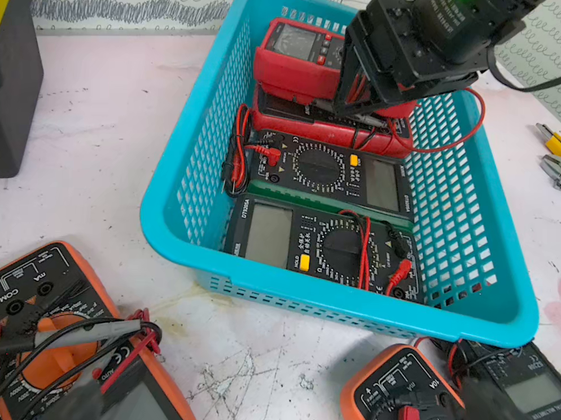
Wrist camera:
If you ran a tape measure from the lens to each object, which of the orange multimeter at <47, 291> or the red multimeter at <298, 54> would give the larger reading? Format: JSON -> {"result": "the red multimeter"}
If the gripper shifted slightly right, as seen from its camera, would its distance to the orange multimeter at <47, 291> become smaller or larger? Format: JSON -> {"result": "larger"}
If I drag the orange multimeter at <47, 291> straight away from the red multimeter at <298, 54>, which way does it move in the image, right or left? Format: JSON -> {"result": "left"}
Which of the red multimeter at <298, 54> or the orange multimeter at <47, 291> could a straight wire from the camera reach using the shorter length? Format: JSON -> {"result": "the orange multimeter"}
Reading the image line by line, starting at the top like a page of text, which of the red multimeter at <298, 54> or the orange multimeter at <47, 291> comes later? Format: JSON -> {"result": "the orange multimeter"}
